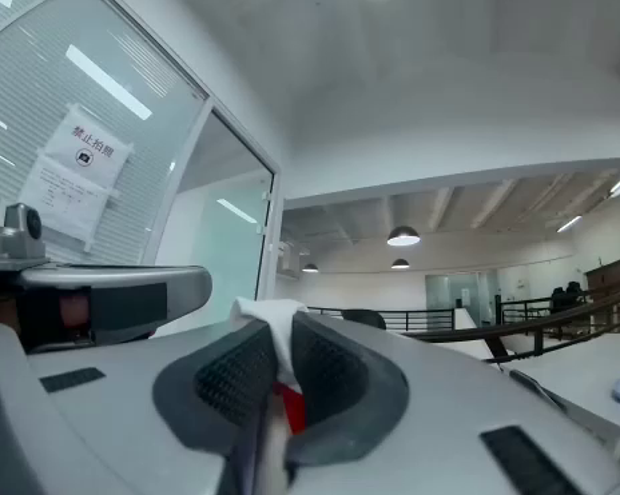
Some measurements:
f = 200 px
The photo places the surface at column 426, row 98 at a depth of 1.61 m.
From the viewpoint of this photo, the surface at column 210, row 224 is 1.19 m away.
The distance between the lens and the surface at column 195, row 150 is 1.04 m.
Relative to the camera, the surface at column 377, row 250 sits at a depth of 6.92 m.
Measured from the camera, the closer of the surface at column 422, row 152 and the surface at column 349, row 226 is the surface at column 422, row 152.
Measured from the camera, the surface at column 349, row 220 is 5.77 m away.
